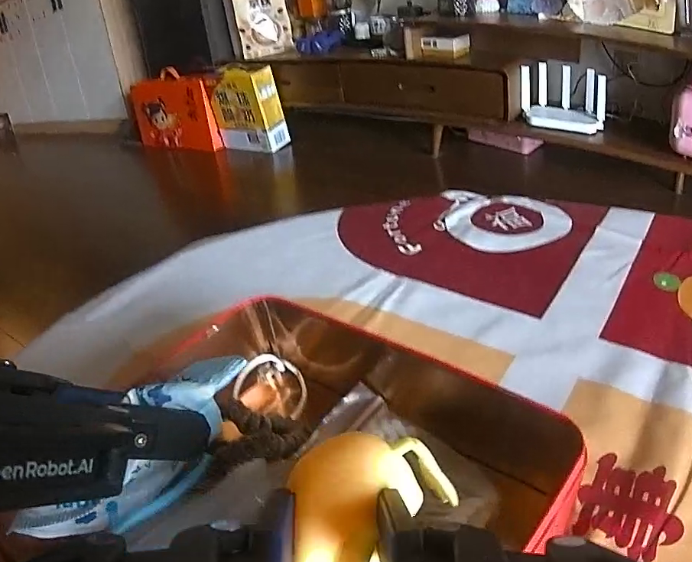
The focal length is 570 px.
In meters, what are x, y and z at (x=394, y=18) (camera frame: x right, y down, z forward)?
(0.161, -0.894, 1.785)

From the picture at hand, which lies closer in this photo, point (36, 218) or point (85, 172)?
point (36, 218)

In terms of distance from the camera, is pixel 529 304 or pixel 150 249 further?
pixel 150 249

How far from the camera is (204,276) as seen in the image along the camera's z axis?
446 mm

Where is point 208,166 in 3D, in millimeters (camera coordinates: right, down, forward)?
(-514, -443, 2092)

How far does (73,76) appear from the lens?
276.3cm

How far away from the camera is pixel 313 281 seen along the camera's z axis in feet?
1.370

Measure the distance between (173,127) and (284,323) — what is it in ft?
7.206

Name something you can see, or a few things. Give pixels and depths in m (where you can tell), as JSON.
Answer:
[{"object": "orange soft toy", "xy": [350, 489], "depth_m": 0.131}, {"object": "white ring", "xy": [273, 374]}]

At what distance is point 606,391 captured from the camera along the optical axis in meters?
0.291

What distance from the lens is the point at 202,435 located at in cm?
19.9

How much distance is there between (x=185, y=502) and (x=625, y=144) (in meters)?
1.627

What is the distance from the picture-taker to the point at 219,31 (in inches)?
82.62

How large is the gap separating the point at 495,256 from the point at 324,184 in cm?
141.5

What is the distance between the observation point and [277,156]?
6.789 feet

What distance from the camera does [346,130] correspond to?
2.180 meters

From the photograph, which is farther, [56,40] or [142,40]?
[56,40]

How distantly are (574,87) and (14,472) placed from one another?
71.04 inches
